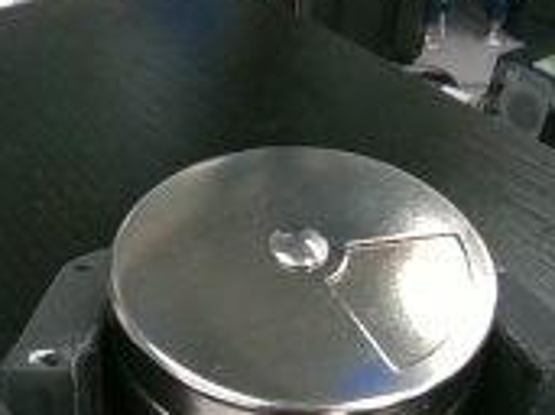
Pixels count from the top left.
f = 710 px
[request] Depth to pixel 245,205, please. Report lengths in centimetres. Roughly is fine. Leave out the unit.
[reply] 9
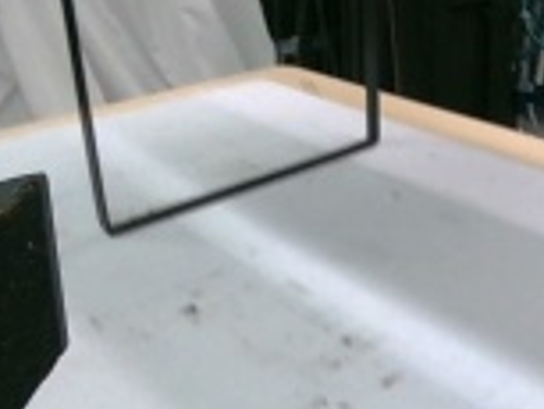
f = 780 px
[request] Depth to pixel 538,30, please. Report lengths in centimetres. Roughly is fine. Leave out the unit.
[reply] 229
